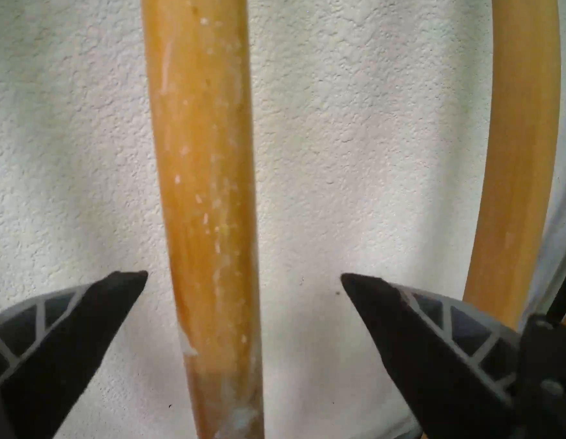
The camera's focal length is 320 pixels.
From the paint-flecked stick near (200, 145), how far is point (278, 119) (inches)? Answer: 4.9 in
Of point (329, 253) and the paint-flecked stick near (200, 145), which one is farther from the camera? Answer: Point (329, 253)
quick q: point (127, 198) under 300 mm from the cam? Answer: Yep
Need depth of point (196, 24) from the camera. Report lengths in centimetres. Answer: 4.9 cm
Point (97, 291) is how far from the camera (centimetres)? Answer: 8.6 cm
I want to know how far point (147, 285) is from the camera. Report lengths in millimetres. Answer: 197 mm
